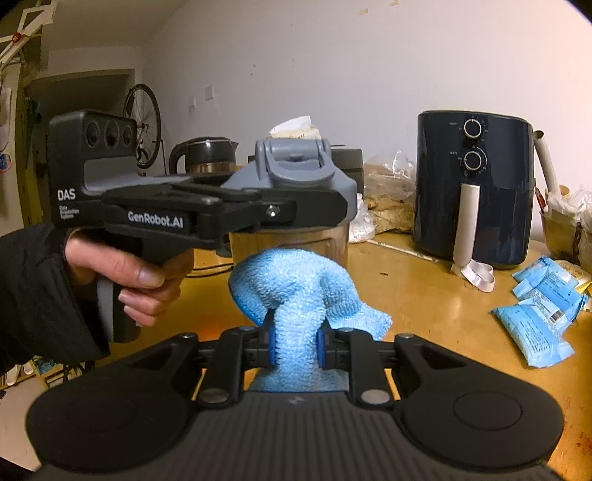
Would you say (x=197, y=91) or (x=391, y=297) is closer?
(x=391, y=297)

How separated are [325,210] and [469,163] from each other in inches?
15.65

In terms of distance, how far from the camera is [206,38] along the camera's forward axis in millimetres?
1364

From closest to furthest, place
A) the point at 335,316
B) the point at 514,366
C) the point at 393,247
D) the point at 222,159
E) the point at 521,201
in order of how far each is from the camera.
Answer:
1. the point at 335,316
2. the point at 514,366
3. the point at 521,201
4. the point at 393,247
5. the point at 222,159

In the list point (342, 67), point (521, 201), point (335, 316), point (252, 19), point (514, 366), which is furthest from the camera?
point (252, 19)

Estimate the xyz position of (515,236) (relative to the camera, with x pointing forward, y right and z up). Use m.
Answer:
(0.387, 0.412, 0.025)

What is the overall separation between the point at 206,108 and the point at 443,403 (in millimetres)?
1877

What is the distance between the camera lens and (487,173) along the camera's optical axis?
14.84 inches

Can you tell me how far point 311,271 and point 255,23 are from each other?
5.195 ft

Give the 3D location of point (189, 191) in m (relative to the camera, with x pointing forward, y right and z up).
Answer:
(0.123, -0.050, 0.028)

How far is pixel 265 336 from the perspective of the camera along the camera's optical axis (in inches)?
3.80

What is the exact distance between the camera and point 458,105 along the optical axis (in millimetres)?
698

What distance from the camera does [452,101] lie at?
2.322 ft

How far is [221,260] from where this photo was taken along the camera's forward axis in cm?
54.0

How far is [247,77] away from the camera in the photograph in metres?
1.257

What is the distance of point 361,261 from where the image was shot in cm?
50.8

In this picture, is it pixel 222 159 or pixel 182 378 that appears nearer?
pixel 182 378

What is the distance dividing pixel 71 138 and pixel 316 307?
0.172 m

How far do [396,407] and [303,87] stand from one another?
4.150 feet

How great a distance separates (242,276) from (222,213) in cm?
3.6

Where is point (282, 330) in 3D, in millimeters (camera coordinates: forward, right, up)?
(110, -5, -33)

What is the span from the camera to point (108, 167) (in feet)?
0.496
